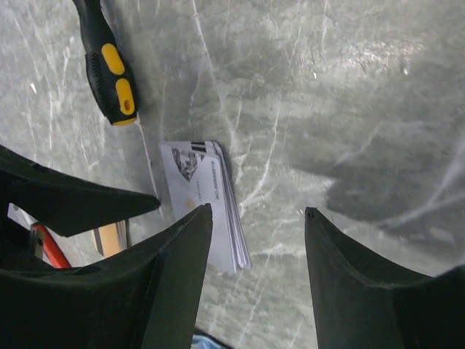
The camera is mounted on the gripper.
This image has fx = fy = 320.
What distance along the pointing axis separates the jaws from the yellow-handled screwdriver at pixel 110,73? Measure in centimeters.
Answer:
8.9 centimeters
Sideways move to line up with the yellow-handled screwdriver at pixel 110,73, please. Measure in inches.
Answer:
left 3.6 inches
